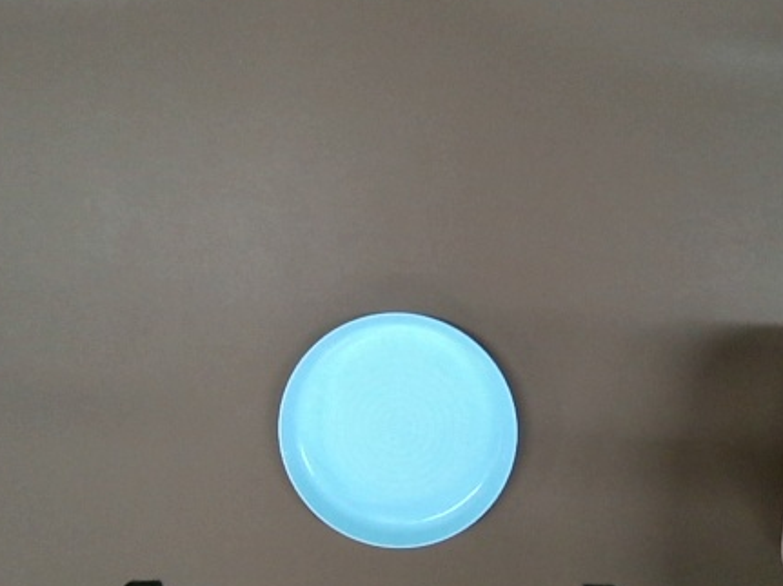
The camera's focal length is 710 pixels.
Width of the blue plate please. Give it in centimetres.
approximately 18.5 centimeters

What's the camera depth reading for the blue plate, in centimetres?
approximately 56.0 centimeters

